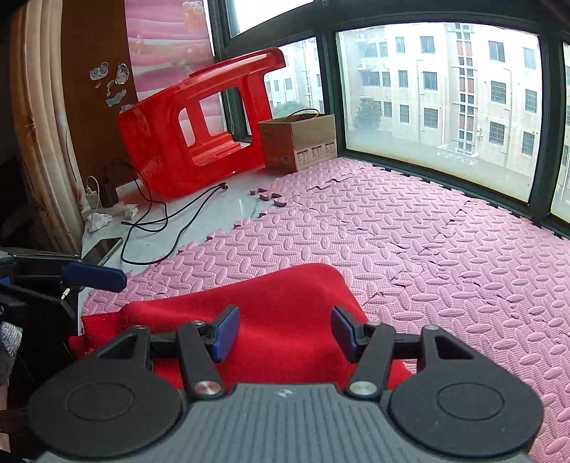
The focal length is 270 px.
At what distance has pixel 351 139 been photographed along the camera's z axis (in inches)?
29.42

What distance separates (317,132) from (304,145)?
0.194 ft

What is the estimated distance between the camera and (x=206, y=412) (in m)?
0.048

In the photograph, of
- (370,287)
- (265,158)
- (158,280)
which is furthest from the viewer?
(265,158)

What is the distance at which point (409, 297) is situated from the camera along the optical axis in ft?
0.894

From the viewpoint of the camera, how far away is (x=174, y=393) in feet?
0.168

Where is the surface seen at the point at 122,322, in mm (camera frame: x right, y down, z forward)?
(-108, 50, 148)

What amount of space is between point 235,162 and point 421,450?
771 millimetres

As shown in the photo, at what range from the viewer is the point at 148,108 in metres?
0.507

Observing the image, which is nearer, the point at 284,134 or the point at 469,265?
the point at 469,265

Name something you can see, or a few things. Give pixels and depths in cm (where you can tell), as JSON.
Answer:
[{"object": "red plastic stool", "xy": [192, 132], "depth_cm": 92.3}, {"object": "pink foam mat", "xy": [426, 242], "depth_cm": 35.3}, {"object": "phone", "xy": [103, 249], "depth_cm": 45.8}, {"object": "cardboard box", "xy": [302, 141], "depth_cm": 65.5}, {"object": "red garment", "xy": [285, 320]}]

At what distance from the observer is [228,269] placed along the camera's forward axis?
0.358m

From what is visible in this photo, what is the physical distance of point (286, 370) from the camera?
0.130 m

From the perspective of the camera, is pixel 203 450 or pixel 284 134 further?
pixel 284 134

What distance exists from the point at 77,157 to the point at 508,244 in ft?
4.098

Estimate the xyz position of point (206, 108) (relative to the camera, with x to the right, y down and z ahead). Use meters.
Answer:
(-0.348, -0.623, 1.040)

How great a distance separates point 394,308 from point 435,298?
0.054 m

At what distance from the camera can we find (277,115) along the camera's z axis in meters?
0.907
